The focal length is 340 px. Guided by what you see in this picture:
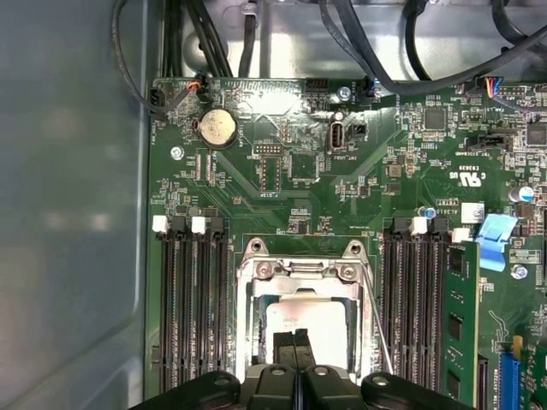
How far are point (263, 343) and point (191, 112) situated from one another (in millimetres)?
134

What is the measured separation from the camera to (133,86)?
16.4cm

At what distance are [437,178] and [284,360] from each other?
13.2 centimetres

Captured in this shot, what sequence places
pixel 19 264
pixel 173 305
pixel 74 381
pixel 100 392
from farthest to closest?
pixel 173 305 > pixel 100 392 > pixel 74 381 > pixel 19 264

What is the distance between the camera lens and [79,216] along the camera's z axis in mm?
132

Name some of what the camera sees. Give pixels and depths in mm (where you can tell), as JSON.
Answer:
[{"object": "cpu cover", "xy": [255, 288], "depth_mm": 186}, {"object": "thin wire locking lever", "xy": [379, 329]}, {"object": "coin battery", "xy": [217, 128], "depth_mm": 188}, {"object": "green memory stick", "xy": [459, 316], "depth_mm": 170}]

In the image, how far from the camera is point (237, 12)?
0.212 m

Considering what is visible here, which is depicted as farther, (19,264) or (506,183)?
(506,183)

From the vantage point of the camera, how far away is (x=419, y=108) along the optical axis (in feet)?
0.633

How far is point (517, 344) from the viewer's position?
181 millimetres

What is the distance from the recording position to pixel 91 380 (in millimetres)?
142

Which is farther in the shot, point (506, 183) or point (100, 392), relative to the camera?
point (506, 183)

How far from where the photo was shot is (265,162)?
0.193 meters

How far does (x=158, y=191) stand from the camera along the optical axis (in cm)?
19.4

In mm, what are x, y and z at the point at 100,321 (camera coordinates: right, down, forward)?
(-77, 52, 149)

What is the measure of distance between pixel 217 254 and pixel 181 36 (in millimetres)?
137

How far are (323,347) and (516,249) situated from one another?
12.2 centimetres

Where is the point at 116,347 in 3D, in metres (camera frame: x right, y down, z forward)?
(-0.077, 0.070, 0.164)
